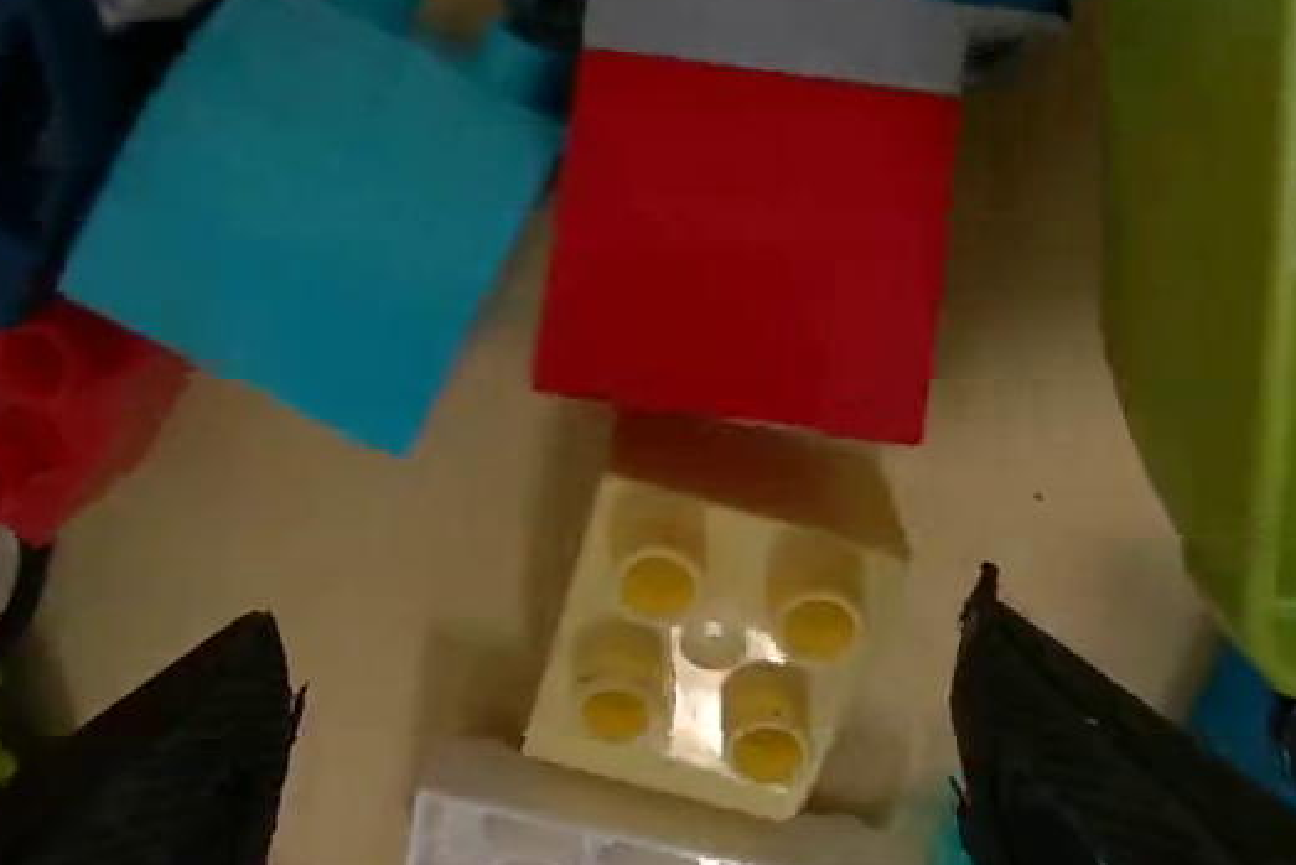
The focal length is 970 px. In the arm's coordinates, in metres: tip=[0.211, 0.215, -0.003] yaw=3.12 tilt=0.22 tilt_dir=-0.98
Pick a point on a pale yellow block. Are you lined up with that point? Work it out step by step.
Pale yellow block: pixel (719, 625)
Spot straight below the gripper: (630, 626)
Gap right in the image ~ 0.009 m
Gap up in the image ~ -0.001 m
Image right, in the arm's axes = (cos(yaw), sin(yaw)) = (cos(3.12), sin(3.12)) = (-1.000, 0.022)
Image up, in the arm's axes = (-sin(yaw), cos(yaw)) = (-0.022, -1.000)
Move = gap right * image right + gap up * image up = 0.009 * (-1.000, 0.022) + (-0.001) * (-0.022, -1.000) = (-0.009, 0.001) m
Goal = tip + move = (0.211, 0.215) + (-0.009, 0.001) = (0.202, 0.216) m
Distance to move = sqrt((-0.009)**2 + 0.001**2) = 0.009 m
Lined up (within 0.02 m)? 0.009 < 0.02, so yes
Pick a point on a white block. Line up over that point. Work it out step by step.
White block: pixel (623, 853)
Spot straight below the gripper: (630, 626)
Gap right in the image ~ -0.003 m
Gap up in the image ~ -0.043 m
Image right, in the arm's axes = (cos(yaw), sin(yaw)) = (cos(3.12), sin(3.12)) = (-1.000, 0.022)
Image up, in the arm's axes = (-sin(yaw), cos(yaw)) = (-0.022, -1.000)
Move = gap right * image right + gap up * image up = -0.003 * (-1.000, 0.022) + (-0.043) * (-0.022, -1.000) = (0.004, 0.043) m
Goal = tip + move = (0.211, 0.215) + (0.004, 0.043) = (0.215, 0.258) m
Distance to move = sqrt(0.004**2 + 0.043**2) = 0.043 m
Lined up before the move (within 0.02 m)? 0.043 >= 0.02, so no
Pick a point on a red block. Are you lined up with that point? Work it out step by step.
Red block: pixel (747, 236)
Spot straight below the gripper: (630, 626)
Gap right in the image ~ 0.011 m
Gap up in the image ~ 0.043 m
Image right, in the arm's axes = (cos(yaw), sin(yaw)) = (cos(3.12), sin(3.12)) = (-1.000, 0.022)
Image up, in the arm's axes = (-sin(yaw), cos(yaw)) = (-0.022, -1.000)
Move = gap right * image right + gap up * image up = 0.011 * (-1.000, 0.022) + 0.043 * (-0.022, -1.000) = (-0.012, -0.043) m
Goal = tip + move = (0.211, 0.215) + (-0.012, -0.043) = (0.199, 0.172) m
Distance to move = sqrt((-0.012)**2 + (-0.043)**2) = 0.045 m
Lined up (within 0.02 m)? 0.045 >= 0.02, so no
